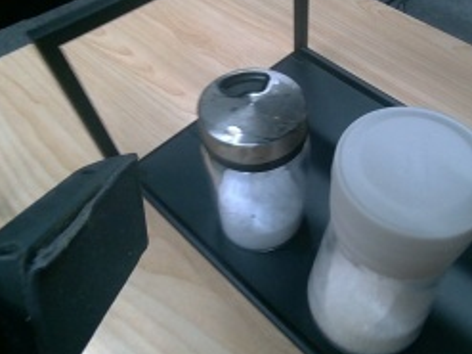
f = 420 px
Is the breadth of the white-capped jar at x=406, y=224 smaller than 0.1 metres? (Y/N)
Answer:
Y.
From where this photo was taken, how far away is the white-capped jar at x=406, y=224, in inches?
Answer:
~5.0 inches.
